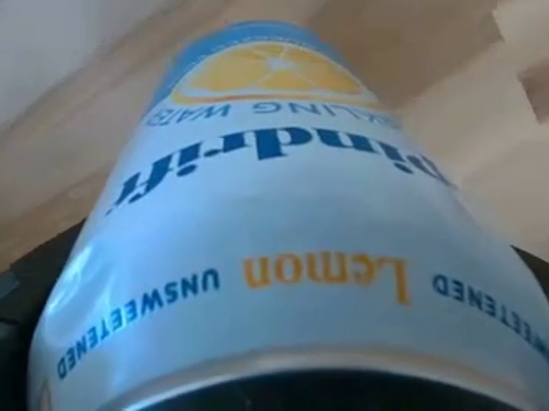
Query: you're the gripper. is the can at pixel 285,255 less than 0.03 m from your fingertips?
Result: No
